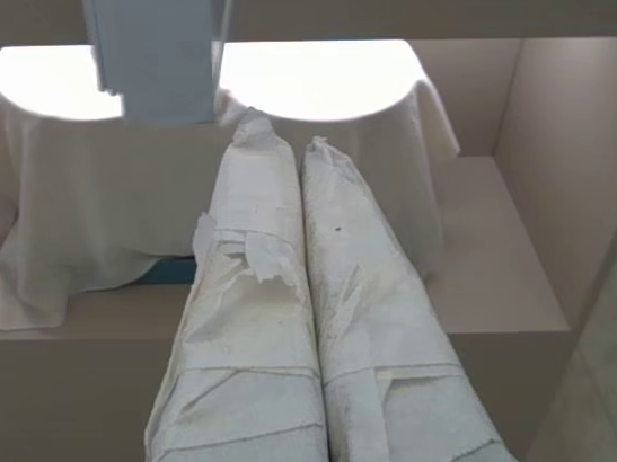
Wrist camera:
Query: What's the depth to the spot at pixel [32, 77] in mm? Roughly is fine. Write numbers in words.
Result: eight hundred three millimetres
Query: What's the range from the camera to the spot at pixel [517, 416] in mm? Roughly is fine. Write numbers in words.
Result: one thousand forty-nine millimetres
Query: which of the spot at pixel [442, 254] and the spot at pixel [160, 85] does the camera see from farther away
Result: the spot at pixel [442, 254]
